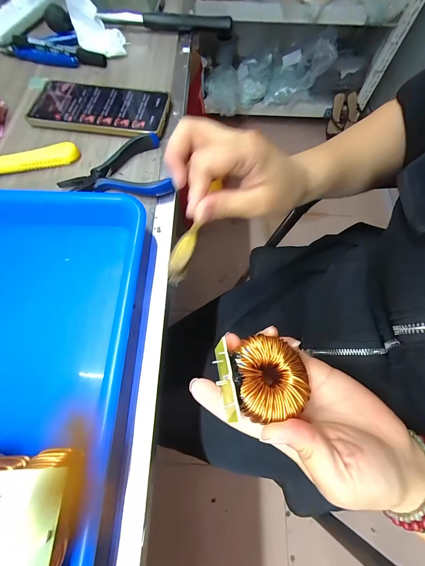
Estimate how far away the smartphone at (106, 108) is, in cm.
28.8
